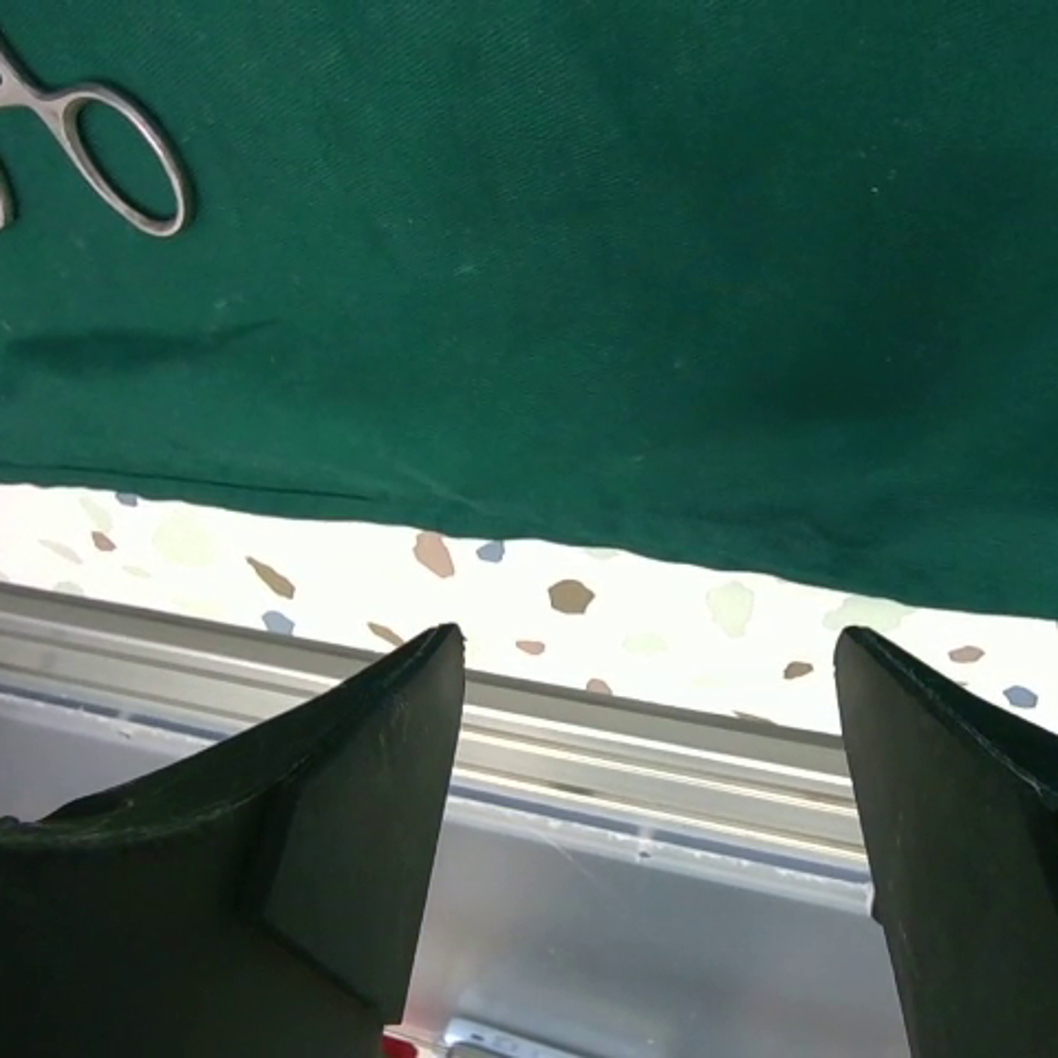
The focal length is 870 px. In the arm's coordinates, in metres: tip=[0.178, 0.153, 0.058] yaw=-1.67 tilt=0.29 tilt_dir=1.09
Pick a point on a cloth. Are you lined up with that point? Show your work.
Cloth: pixel (926, 303)
Going straight down, the gripper lands at: (712, 472)
Error right in the picture ≈ 0.035 m
Error up in the picture ≈ 0.045 m
Picture right, in the arm's axes = (cos(yaw), sin(yaw)) = (cos(-1.67), sin(-1.67)) = (-0.099, -0.995)
Picture up, in the arm's axes = (-sin(yaw), cos(yaw)) = (0.995, -0.099)
Move = error right × picture right + error up × picture up = 0.035 × (-0.099, -0.995) + 0.045 × (0.995, -0.099) = (0.041, -0.039) m
Goal = tip + move = (0.178, 0.153) + (0.041, -0.039) = (0.219, 0.114) m
Length of the move = √(0.041² + (-0.039)²) = 0.057 m
Lined up (within 0.02 m)? 0.057 ≥ 0.02, so no
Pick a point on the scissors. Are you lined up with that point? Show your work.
Scissors: pixel (1, 93)
Going straight down, the gripper lands at: (712, 472)
Error right in the picture ≈ -0.140 m
Error up in the picture ≈ 0.064 m
Picture right, in the arm's axes = (cos(yaw), sin(yaw)) = (cos(-1.67), sin(-1.67)) = (-0.099, -0.995)
Picture up, in the arm's axes = (-sin(yaw), cos(yaw)) = (0.995, -0.099)
Move = error right × picture right + error up × picture up = -0.140 × (-0.099, -0.995) + 0.064 × (0.995, -0.099) = (0.078, 0.133) m
Goal = tip + move = (0.178, 0.153) + (0.078, 0.133) = (0.256, 0.286) m
Length of the move = √(0.078² + 0.133²) = 0.154 m
Lined up (within 0.02 m)? 0.154 ≥ 0.02, so no
